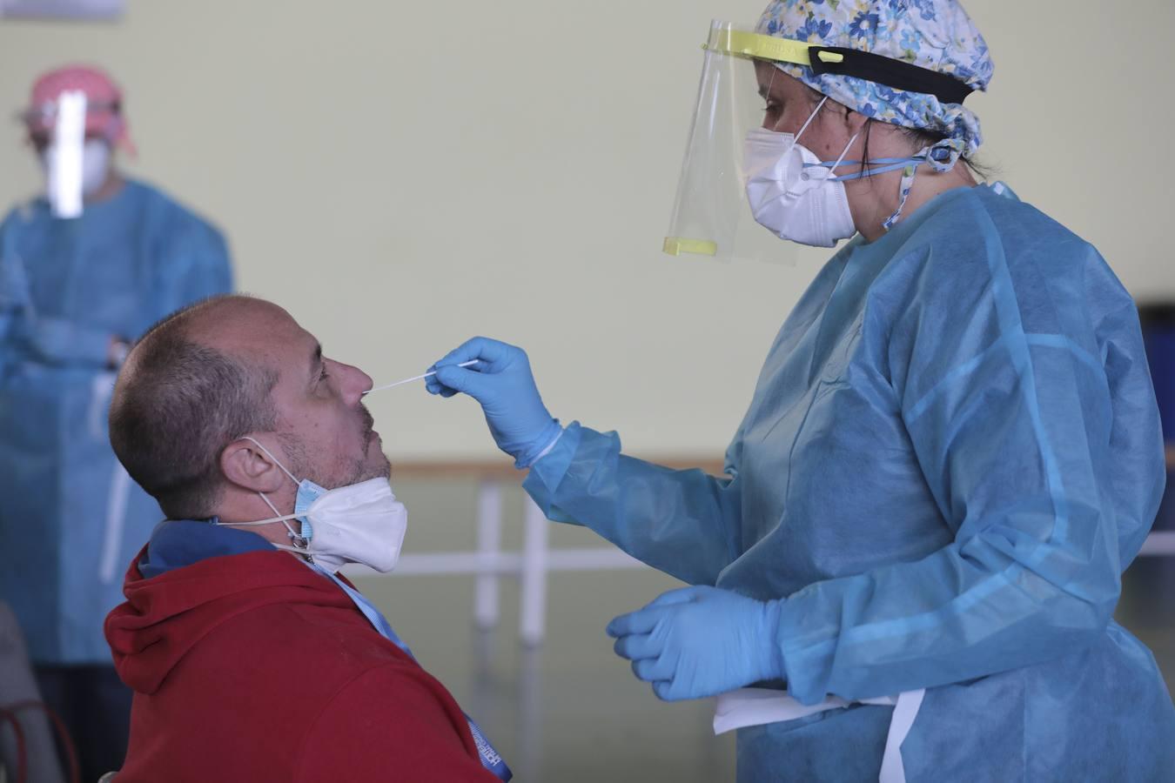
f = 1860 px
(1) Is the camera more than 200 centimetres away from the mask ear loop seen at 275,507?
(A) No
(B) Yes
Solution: A
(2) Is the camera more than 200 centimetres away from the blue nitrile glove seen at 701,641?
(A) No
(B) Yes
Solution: A
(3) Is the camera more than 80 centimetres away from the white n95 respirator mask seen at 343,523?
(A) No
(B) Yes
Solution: B
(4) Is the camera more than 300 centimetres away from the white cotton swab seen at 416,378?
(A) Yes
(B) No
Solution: B
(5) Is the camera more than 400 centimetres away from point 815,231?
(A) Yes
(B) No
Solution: B
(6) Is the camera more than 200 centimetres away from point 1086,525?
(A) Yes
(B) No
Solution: B
